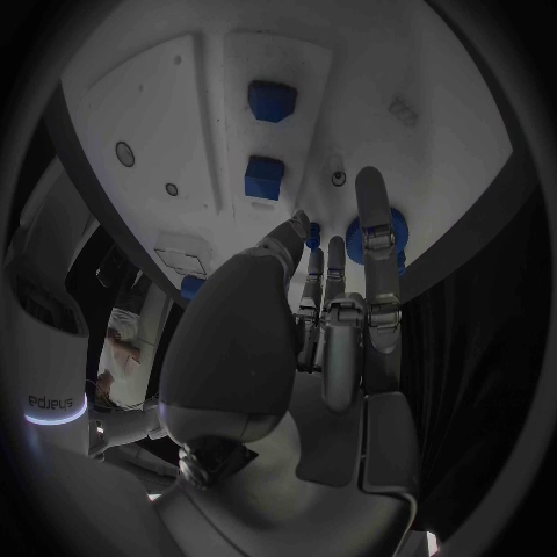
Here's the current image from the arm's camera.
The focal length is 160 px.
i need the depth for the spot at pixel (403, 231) 11.2 cm
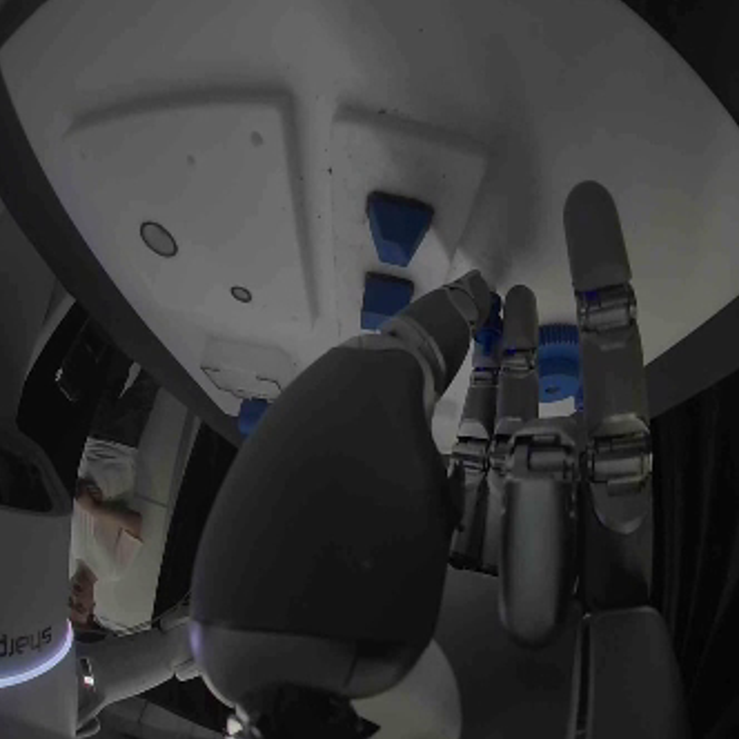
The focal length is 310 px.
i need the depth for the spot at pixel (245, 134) 9.1 cm
